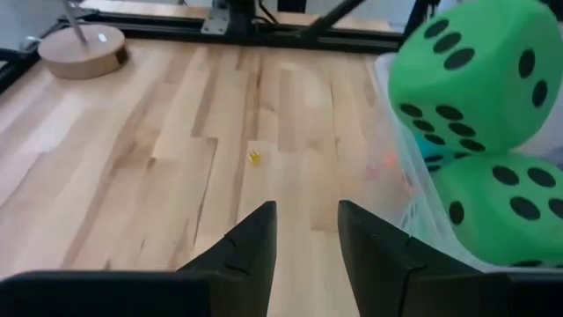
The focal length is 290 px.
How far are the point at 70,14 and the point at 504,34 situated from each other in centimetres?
60.7

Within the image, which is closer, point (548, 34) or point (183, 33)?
point (548, 34)

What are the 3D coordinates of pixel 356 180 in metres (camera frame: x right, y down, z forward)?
(0.100, 0.026, 0.390)

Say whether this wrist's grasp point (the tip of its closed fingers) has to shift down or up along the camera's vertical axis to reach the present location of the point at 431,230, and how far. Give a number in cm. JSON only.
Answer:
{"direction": "down", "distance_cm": 2.7}

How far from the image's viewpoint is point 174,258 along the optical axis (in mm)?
304

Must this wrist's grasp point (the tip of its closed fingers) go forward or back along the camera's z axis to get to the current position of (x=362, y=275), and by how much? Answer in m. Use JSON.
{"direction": "back", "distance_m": 0.027}

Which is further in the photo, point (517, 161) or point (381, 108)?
point (381, 108)

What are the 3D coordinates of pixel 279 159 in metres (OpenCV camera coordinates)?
(-0.007, -0.002, 0.405)

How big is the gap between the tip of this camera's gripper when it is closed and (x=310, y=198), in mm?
259

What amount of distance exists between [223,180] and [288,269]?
0.461ft

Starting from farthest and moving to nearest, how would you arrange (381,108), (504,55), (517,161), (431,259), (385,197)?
(381,108), (385,197), (517,161), (504,55), (431,259)

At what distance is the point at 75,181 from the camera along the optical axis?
35.8 centimetres

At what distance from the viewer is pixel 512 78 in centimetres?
16.1

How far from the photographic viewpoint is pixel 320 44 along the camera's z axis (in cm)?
60.6

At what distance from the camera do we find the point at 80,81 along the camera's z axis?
49.0 centimetres

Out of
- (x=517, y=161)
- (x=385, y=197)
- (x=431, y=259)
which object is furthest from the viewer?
(x=385, y=197)

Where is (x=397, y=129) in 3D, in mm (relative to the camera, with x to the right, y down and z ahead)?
(101, -29, 254)

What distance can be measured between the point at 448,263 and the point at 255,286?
43 millimetres

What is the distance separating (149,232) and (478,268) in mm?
308

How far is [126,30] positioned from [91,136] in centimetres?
30.1

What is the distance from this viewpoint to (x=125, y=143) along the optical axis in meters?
0.41

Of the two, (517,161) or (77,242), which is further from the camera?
(77,242)

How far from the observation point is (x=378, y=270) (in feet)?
0.24

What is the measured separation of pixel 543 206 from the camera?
0.586 ft

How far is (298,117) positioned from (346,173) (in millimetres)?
128

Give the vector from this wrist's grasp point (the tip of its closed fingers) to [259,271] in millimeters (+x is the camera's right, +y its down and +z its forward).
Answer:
(-16, 7, -41)

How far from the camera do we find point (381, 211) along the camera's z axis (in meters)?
0.36
